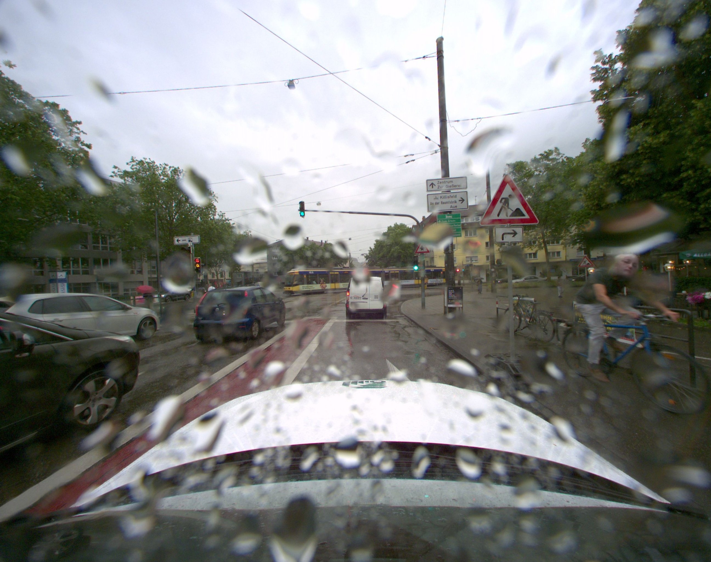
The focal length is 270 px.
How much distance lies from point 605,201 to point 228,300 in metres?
20.4

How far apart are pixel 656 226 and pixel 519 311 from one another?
1430cm

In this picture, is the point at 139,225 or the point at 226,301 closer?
the point at 226,301

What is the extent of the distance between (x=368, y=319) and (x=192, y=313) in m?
6.12

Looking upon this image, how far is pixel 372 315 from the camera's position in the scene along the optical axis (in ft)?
36.2

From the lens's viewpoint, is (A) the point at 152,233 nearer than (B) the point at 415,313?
No

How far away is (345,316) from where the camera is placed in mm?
10774

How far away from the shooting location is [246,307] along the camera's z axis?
7.02m

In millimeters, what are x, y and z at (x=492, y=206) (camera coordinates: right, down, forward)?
(1908, -1045, 3845)

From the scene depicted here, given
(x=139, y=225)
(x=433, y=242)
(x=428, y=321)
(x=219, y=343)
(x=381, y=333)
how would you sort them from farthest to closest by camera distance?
(x=139, y=225) → (x=433, y=242) → (x=381, y=333) → (x=428, y=321) → (x=219, y=343)

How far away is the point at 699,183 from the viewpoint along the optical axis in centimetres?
1158

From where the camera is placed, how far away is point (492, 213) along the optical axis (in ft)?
12.6

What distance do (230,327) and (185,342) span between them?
45.7 inches

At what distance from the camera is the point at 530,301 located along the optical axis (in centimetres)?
696

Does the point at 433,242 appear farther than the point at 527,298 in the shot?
Yes

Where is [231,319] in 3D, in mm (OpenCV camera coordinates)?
(-3348, 1030, 6880)

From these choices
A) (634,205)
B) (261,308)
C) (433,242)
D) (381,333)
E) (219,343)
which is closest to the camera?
(219,343)

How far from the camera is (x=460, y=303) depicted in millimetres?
11491

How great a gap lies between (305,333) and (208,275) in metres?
3.00

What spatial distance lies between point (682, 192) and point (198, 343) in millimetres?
20239

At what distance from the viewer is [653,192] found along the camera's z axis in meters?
13.7

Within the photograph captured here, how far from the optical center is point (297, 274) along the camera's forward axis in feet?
104

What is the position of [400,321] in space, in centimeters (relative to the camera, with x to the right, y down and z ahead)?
(152, 160, 1019)
